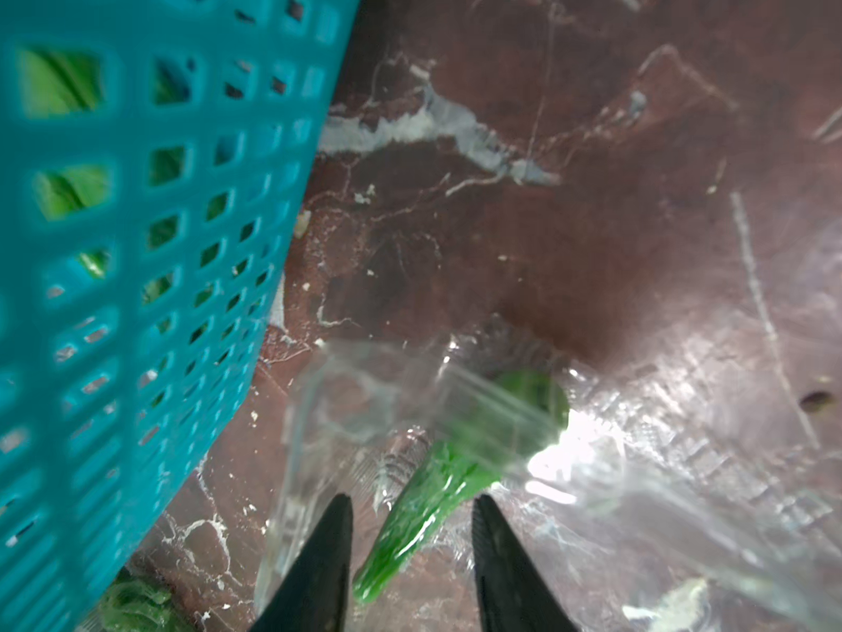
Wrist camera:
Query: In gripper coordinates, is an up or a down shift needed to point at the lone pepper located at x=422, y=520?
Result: down
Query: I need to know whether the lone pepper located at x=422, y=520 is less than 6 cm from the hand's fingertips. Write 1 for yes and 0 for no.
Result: 1
